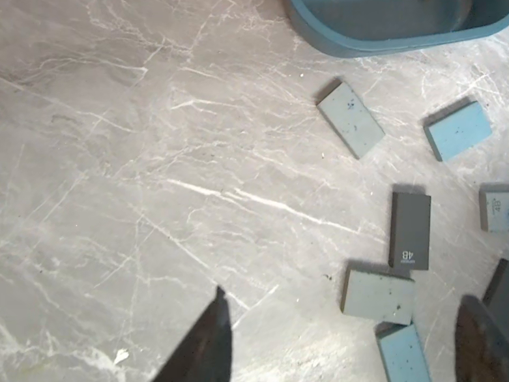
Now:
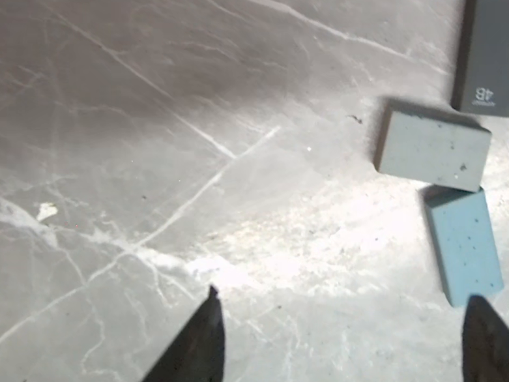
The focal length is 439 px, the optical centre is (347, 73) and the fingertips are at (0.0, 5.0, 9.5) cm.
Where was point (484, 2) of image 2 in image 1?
[402, 196]
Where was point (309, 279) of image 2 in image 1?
out of view
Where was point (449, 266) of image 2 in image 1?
out of view
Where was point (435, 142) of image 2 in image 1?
[379, 290]
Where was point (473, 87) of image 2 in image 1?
[400, 250]
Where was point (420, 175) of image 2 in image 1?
[371, 314]
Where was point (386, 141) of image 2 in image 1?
[347, 291]
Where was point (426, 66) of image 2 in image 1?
[371, 238]
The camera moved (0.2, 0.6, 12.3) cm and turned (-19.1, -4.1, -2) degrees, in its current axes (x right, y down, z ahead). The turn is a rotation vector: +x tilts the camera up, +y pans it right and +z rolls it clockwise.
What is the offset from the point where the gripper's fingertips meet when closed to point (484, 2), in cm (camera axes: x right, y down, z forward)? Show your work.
Same point in image 1: (402, 196)
Lens distortion: small
Corrected for the turn = (402, 196) rotated by (19.1, 4.1, 2) degrees = (430, 49)
Shift in x = 430 − 484 = -54 px
Pixels from centre = 430 − 347 = 83 px
Depth = (focal length × move right − pixels from centre × move ahead) / shift = (439 × 0.2 − 83 × 12.3) / (-54) = (87.8 − 1020.9) / (-54) = -933.1 / (-54) = 17.3 cm
Right of the camera ≈ 5.4 cm
Down from the camera ≈ -2.6 cm
Offset = (right, down, depth) − fingertips = (5.4, -2.6, 17.3) − (0.0, 5.0, 9.5) = (5.4, -7.6, 7.8) cm
Is that point where the fingertips would close? no
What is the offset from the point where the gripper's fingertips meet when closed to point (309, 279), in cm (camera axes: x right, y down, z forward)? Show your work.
Same point in image 1: out of view, so can't triangulate
Depth ≈ 18.5 cm
Right of the camera ≈ -1.6 cm
Down from the camera ≈ 8.1 cm
Offset = (right, down, depth) − fingertips = (-1.6, 8.1, 18.5) − (0.0, 5.0, 9.5) = (-1.6, 3.1, 9.0) cm
Is that point where the fingertips would close? no
